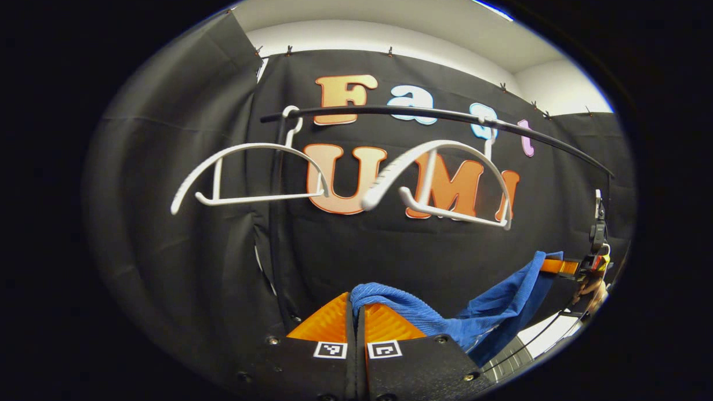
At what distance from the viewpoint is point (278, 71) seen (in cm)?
68.6

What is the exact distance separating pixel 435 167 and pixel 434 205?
0.183 metres

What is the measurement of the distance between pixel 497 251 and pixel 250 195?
1.298 metres

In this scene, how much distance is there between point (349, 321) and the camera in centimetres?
8.8

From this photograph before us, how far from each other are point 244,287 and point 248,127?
82.2cm

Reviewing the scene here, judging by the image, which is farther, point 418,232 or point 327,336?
point 418,232

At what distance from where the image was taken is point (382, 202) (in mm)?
755

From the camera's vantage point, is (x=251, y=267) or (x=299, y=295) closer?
(x=251, y=267)

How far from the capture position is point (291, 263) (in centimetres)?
83.3

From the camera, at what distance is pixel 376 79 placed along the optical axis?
694mm

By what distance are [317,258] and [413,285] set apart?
0.491 metres

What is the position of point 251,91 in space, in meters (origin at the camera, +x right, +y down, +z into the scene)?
(-0.523, -0.619, 0.655)

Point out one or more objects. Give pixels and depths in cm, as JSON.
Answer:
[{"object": "black rail", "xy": [393, 110], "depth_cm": 25.7}, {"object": "blue garment", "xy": [404, 302], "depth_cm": 12.4}]

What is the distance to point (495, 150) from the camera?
688 mm

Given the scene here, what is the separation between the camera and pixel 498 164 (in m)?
0.696

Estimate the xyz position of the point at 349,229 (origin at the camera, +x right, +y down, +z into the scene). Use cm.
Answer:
(-3.1, 13.9, 78.0)

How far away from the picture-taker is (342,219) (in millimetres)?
777

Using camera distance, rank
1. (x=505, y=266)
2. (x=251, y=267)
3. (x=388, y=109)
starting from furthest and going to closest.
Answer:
1. (x=505, y=266)
2. (x=251, y=267)
3. (x=388, y=109)
